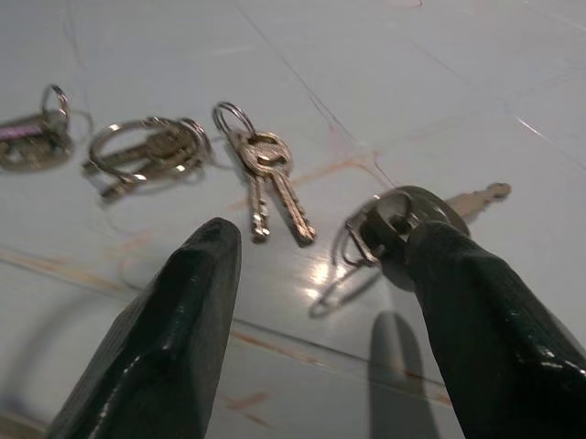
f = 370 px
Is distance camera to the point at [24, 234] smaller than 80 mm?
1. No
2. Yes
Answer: 1. No
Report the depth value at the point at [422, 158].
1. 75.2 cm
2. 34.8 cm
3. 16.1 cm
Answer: 3. 16.1 cm
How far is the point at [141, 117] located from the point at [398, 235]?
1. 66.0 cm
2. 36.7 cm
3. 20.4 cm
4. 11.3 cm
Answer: 4. 11.3 cm
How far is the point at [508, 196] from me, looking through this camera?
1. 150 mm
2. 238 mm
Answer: 1. 150 mm
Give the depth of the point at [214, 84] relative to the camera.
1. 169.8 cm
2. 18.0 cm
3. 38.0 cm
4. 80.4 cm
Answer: 2. 18.0 cm
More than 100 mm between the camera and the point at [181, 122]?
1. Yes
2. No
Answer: 1. Yes
